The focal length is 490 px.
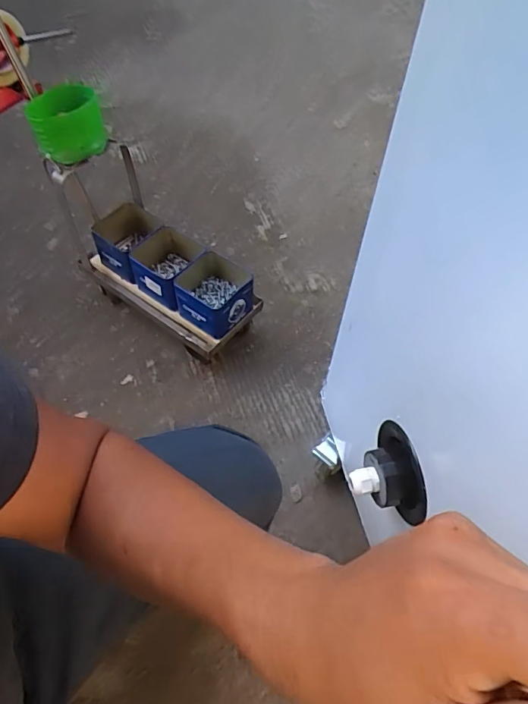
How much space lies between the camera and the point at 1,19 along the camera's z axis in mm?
804

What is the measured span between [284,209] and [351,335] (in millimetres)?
713

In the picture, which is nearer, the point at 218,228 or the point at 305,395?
the point at 305,395

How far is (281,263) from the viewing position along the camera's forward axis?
46.15 inches

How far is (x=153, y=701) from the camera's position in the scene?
27.59 inches

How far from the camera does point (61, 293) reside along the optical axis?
43.24 inches

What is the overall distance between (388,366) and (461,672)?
0.600 metres

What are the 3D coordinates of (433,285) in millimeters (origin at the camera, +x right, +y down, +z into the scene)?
(215, -84, 617)

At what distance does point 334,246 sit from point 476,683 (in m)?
1.118

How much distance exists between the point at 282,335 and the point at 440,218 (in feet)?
1.897

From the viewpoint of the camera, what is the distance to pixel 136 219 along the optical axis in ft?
3.399

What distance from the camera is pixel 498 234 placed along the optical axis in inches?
22.04

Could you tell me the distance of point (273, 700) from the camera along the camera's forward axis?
70.1cm

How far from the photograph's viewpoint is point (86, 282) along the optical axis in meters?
1.110

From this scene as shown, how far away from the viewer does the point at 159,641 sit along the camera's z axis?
738mm

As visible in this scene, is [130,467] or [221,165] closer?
[130,467]

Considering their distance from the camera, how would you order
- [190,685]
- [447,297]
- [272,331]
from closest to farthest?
[447,297]
[190,685]
[272,331]

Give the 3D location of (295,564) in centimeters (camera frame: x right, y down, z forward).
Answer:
(1.4, 9.7, 22.2)

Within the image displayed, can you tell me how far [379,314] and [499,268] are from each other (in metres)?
0.153

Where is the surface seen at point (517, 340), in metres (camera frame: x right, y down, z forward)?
(0.337, -0.016, 0.646)

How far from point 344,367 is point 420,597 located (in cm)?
59.9

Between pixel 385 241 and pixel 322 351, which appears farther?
pixel 322 351

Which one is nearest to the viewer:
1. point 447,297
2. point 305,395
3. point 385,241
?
point 385,241
